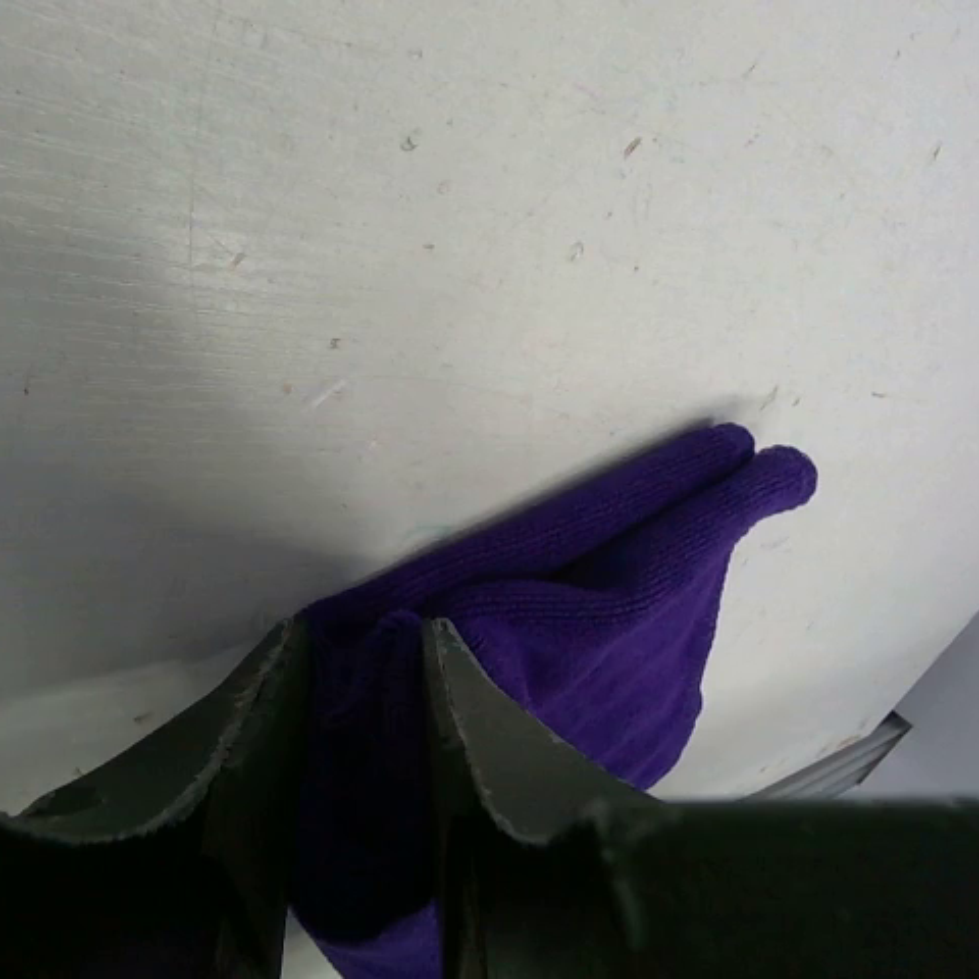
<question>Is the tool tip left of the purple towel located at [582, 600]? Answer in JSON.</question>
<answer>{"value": true}</answer>
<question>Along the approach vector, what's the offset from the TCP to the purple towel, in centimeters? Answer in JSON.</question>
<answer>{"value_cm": 1.8}</answer>
